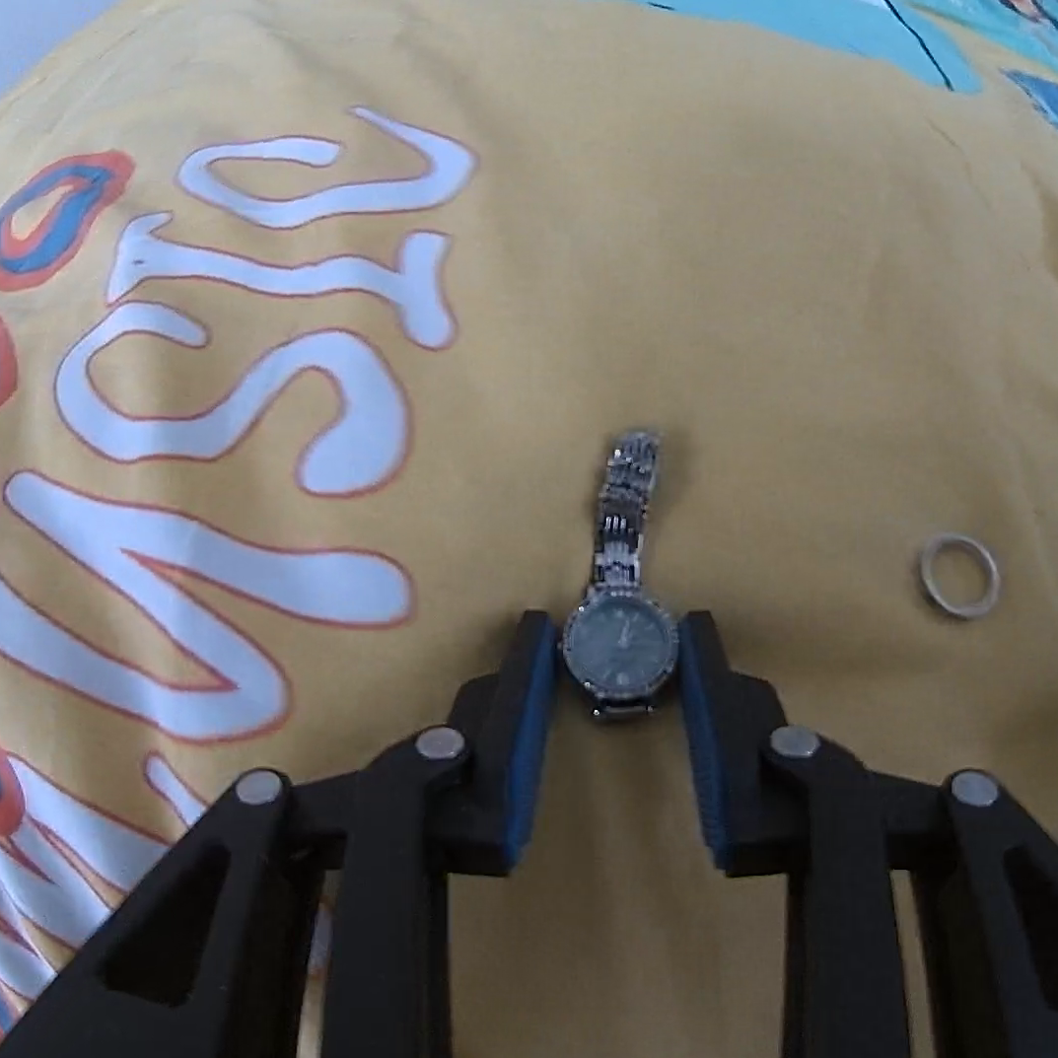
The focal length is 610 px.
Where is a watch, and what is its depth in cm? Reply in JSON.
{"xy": [617, 645], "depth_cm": 10.7}
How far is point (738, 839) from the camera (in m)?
0.065
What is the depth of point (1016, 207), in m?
0.203
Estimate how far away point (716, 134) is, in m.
0.192
